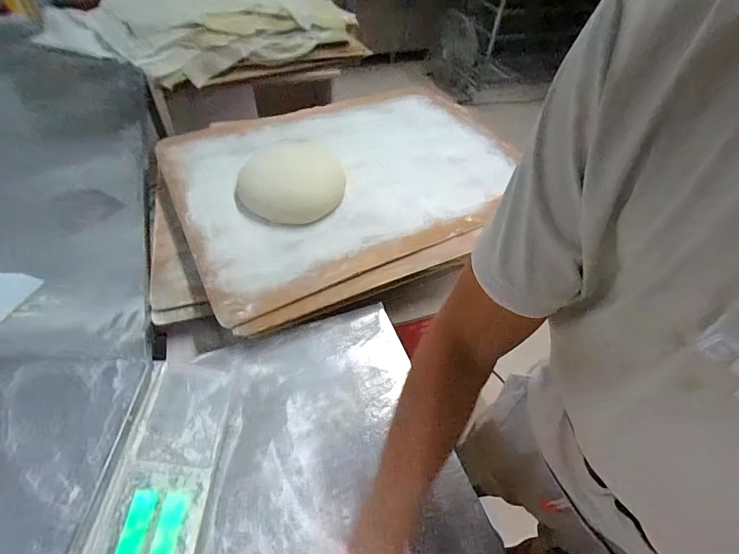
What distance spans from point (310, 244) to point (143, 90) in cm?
124.7

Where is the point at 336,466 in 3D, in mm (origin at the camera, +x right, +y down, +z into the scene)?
(-47, 266, 528)

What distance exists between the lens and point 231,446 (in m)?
0.536

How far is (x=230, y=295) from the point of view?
654mm

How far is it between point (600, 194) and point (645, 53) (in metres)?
0.074

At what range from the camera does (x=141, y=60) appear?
1442 mm

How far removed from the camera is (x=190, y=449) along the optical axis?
0.481 metres

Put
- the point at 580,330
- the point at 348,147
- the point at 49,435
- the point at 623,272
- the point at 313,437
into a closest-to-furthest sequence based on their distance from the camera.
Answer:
the point at 623,272 < the point at 580,330 < the point at 49,435 < the point at 313,437 < the point at 348,147

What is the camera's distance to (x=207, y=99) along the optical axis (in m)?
1.638

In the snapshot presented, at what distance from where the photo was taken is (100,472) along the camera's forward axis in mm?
412

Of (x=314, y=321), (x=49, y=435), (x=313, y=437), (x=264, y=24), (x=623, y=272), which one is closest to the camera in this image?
(x=623, y=272)

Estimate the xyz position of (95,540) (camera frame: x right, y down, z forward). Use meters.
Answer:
(-0.280, 0.269, 0.385)

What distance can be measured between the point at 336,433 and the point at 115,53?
1.697 m

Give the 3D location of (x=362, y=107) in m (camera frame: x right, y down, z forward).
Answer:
(-0.021, -0.502, 1.117)

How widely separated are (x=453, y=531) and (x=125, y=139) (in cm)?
122.8

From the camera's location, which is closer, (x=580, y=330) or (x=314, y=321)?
(x=580, y=330)

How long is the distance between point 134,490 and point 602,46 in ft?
1.925

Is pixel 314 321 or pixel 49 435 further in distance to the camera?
pixel 314 321

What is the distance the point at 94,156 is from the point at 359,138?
2.344ft

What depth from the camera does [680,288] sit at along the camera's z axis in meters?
0.212

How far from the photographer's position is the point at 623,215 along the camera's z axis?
229 millimetres

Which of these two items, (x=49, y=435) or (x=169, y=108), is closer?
(x=49, y=435)

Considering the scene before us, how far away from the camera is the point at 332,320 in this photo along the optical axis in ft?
2.265
